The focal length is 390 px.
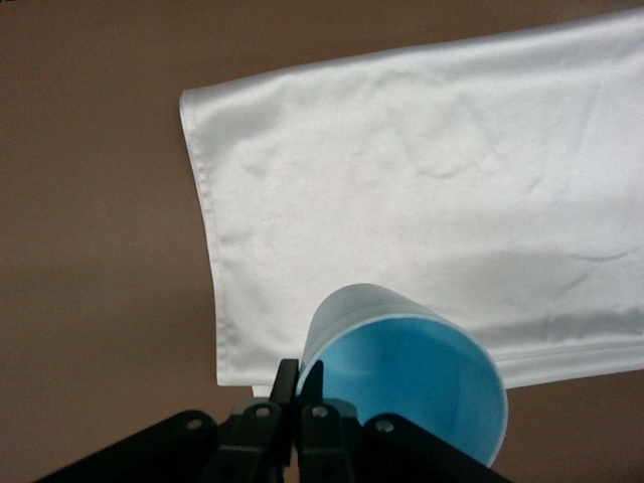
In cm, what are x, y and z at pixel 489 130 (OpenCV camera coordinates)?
(16.8, -11.8, 39.7)

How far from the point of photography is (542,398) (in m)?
0.409

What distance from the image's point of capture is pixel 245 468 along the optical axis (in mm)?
86

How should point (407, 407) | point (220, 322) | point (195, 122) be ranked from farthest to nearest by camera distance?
point (220, 322), point (195, 122), point (407, 407)

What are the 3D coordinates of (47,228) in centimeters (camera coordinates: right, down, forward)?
(-30.2, -1.9, 42.1)

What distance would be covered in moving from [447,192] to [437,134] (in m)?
0.061

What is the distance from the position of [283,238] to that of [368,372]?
0.216m

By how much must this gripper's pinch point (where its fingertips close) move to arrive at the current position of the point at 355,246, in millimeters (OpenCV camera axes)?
(42, -62, 242)

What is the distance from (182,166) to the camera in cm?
41.3

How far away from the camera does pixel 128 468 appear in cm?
9.1

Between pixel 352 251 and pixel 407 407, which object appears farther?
pixel 352 251

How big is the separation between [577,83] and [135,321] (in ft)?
1.719

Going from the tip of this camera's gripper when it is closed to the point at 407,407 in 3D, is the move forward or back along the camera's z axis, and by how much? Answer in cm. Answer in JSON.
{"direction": "forward", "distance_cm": 3.0}

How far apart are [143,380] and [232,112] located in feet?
0.995

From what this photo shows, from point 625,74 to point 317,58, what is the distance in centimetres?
31.1

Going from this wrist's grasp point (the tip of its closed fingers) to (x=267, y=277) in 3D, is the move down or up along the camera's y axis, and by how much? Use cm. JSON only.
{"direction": "up", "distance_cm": 2.9}

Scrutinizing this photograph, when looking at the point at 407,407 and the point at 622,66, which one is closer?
the point at 407,407

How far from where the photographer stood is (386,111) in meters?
0.397

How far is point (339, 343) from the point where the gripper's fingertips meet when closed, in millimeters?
65

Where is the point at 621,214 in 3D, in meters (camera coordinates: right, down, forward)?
(0.303, -0.032, 0.395)

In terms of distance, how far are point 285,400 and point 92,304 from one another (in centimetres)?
38.1

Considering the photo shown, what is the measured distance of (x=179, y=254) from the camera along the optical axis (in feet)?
1.368

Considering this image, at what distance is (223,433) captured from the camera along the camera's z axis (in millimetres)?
114

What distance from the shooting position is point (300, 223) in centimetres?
40.8

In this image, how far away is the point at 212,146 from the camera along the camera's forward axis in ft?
1.304

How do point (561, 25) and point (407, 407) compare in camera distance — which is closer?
point (407, 407)

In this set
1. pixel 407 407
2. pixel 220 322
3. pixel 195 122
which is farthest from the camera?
pixel 220 322
